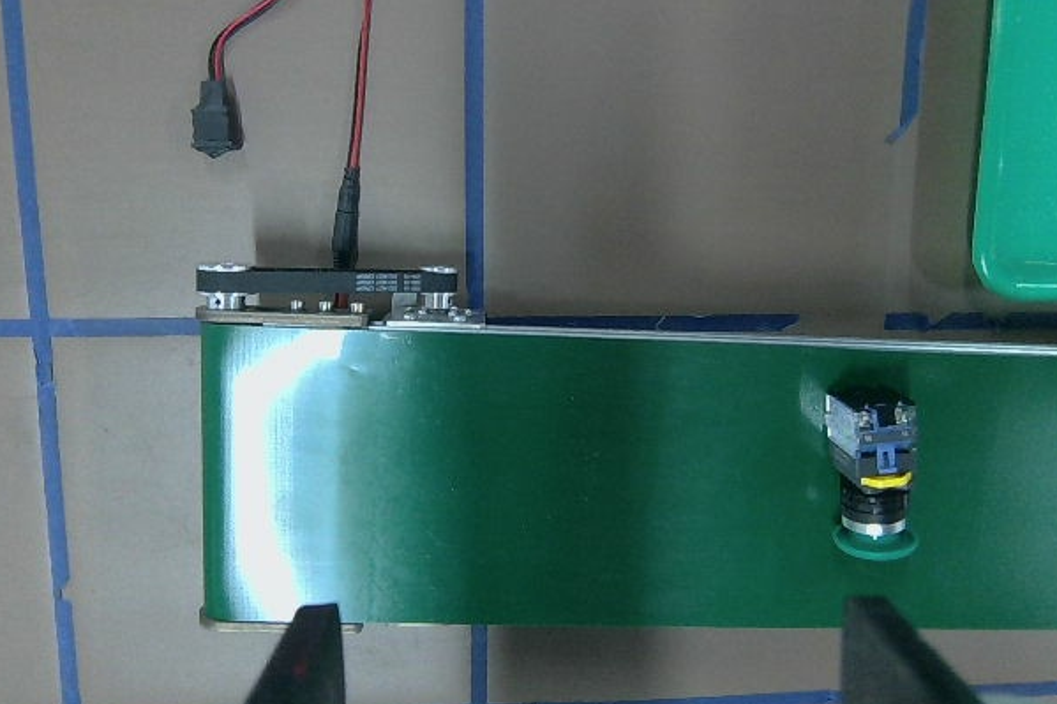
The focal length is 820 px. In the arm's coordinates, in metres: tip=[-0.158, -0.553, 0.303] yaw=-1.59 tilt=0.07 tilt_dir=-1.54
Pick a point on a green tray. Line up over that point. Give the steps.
Green tray: at (1029, 198)
Where the gripper would land: (517, 390)
Gap right in the picture ~ 0.299 m
Gap up in the picture ~ 0.091 m
Picture right, in the arm's axes = (cos(yaw), sin(yaw)) = (cos(-1.59), sin(-1.59)) = (-0.019, -1.000)
Picture up, in the arm's axes = (-sin(yaw), cos(yaw)) = (1.000, -0.019)
Move = gap right * picture right + gap up * picture up = 0.299 * (-0.019, -1.000) + 0.091 * (1.000, -0.019) = (0.085, -0.301) m
Goal = tip + move = (-0.158, -0.553) + (0.085, -0.301) = (-0.073, -0.854) m
Distance to move = sqrt(0.085**2 + (-0.301)**2) = 0.313 m
Lined up before the move (within 0.02 m)? 0.313 >= 0.02, so no
